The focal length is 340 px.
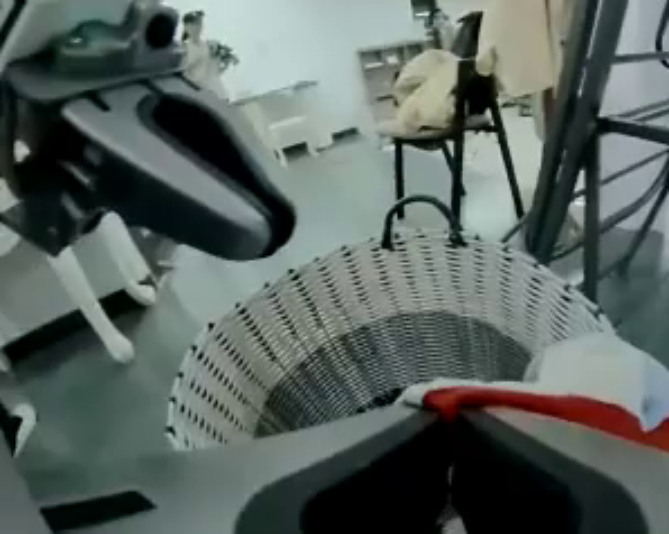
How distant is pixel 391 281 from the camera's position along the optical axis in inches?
20.39

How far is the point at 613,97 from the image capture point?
0.70 meters

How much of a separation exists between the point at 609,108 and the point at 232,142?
3.672 ft

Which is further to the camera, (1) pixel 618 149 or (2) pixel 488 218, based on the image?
(2) pixel 488 218

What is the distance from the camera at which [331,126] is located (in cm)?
411.2

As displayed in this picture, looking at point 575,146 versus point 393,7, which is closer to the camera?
point 575,146

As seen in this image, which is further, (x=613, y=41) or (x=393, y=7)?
(x=393, y=7)

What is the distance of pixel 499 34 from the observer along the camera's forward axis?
2.065ft

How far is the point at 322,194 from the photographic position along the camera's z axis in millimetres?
2289

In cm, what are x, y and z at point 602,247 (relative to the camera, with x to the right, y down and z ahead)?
(83.9, -4.6, 85.3)

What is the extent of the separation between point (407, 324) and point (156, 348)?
1.09 m

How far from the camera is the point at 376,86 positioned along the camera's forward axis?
395.4 cm

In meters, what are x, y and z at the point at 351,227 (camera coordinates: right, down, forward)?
(0.077, -0.189, 1.667)

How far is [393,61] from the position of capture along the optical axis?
3.86 metres

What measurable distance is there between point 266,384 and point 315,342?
9.6 cm

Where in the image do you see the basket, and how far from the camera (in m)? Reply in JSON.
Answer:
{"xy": [346, 330], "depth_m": 0.555}

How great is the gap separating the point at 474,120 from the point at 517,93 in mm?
355

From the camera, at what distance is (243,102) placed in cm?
337.1
